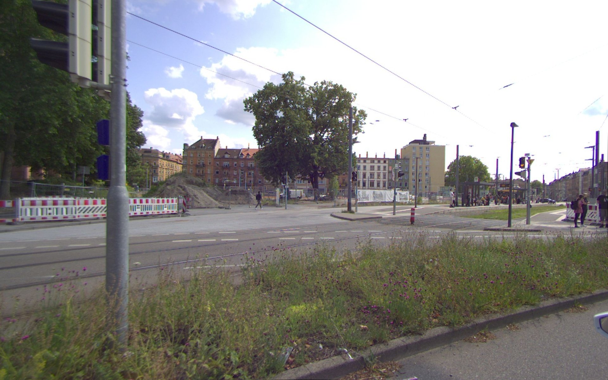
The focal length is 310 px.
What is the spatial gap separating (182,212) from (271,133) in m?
31.3

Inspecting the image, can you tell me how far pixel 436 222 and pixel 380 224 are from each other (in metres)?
3.53

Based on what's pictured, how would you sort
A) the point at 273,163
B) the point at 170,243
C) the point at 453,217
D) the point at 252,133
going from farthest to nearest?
1. the point at 252,133
2. the point at 273,163
3. the point at 453,217
4. the point at 170,243

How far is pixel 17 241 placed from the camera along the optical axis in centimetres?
845

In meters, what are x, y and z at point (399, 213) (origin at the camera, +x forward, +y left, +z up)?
(21.79, -6.50, -1.40)

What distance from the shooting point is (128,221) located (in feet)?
48.7

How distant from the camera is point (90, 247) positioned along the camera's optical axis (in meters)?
7.36

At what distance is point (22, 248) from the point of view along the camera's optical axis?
7.14m

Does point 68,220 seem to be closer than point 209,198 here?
Yes

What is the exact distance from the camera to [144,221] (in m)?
14.4

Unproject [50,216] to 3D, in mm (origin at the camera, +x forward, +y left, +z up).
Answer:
(14241, 11666, -1061)

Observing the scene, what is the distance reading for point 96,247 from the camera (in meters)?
7.41

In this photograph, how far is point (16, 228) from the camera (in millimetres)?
11814

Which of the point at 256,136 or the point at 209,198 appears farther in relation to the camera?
the point at 256,136

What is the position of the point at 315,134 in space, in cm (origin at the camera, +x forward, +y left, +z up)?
(4977, -140, 885)

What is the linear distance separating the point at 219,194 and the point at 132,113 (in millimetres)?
13787

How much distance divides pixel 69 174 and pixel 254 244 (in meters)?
39.9

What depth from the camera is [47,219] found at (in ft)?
48.3

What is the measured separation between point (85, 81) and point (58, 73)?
0.17 meters

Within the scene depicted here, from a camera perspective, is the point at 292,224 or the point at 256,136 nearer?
the point at 292,224

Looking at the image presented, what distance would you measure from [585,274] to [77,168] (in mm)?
37873

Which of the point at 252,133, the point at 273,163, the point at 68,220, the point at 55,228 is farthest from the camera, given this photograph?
the point at 252,133

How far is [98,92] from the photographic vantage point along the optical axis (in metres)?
2.67
